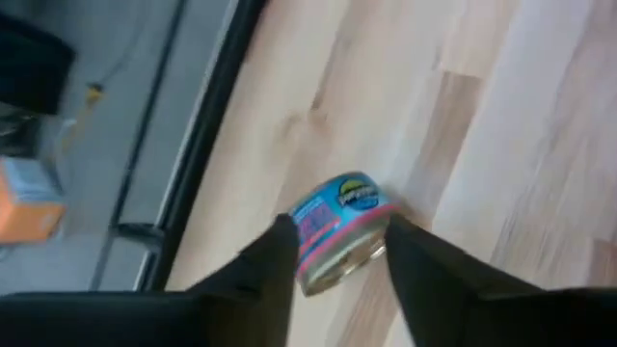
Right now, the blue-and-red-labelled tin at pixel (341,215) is 6.9 cm from the gripper tips.
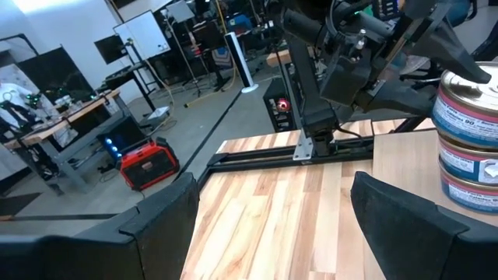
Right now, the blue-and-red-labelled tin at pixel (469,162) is 24.6 cm from the gripper tips.
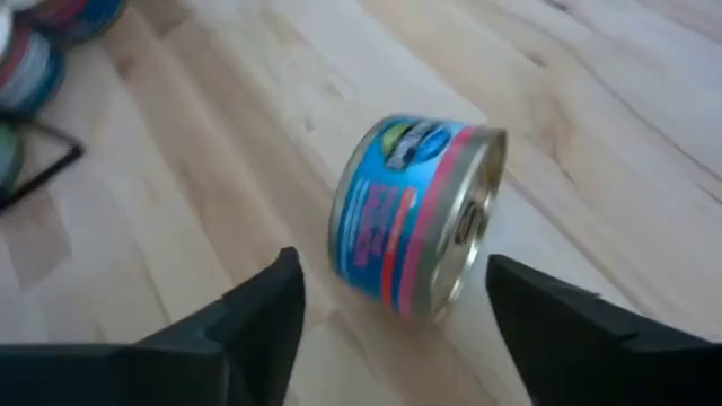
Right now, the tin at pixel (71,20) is 35.7 cm from the gripper tips.
